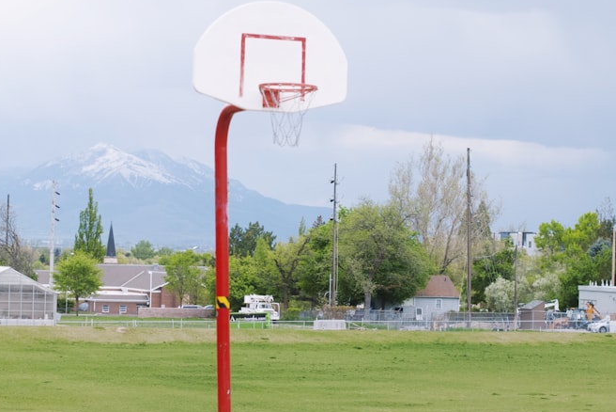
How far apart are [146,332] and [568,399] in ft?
111

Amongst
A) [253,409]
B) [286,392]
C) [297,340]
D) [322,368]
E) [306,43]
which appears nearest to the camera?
[306,43]

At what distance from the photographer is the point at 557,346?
71.0 m

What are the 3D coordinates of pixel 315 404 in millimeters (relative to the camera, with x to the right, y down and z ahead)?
(281, 6962, 38552)

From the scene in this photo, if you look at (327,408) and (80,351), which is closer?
(327,408)

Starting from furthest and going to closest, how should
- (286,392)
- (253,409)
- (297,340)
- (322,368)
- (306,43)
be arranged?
(297,340) → (322,368) → (286,392) → (253,409) → (306,43)

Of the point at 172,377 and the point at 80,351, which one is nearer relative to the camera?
the point at 172,377

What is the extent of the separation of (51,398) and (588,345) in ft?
141

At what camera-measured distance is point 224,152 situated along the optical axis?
58.5 ft

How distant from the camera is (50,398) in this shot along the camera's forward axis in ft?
129

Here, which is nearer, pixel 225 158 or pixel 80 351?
pixel 225 158

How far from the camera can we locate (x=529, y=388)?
46.3 meters

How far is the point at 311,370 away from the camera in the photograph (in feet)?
179

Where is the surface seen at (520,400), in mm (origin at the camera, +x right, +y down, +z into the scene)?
(7799, 7113, 40317)

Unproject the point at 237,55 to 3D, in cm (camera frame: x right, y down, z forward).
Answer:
(-112, -237, 1742)

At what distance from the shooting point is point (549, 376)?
176ft

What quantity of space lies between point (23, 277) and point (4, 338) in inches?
584

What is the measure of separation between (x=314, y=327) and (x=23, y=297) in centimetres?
2104

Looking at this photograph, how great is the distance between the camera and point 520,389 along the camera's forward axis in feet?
150

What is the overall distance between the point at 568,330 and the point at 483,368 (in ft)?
72.3

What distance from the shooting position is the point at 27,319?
77.7 m

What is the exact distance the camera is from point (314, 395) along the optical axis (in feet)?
139

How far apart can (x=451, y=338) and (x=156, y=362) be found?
24011 millimetres
